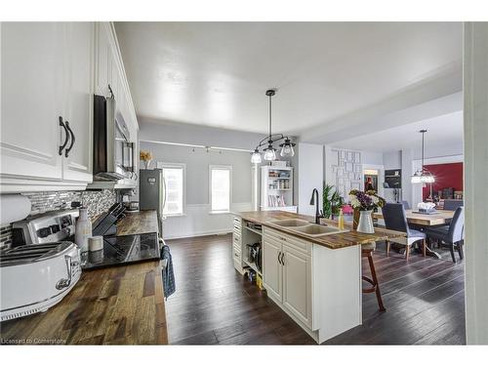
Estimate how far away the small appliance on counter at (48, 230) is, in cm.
103.8
